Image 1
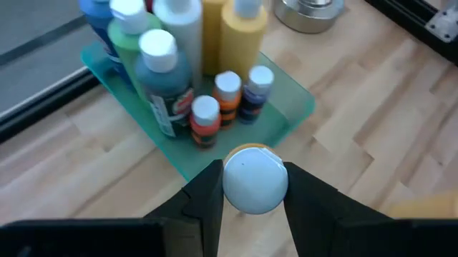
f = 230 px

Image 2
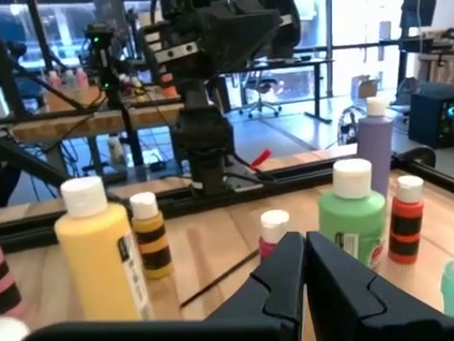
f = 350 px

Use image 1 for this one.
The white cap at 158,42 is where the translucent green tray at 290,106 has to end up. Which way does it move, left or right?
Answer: left
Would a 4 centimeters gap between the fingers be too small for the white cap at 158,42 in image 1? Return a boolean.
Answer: false
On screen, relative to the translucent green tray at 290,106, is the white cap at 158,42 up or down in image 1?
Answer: up
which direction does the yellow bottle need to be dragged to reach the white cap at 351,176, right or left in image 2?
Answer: right
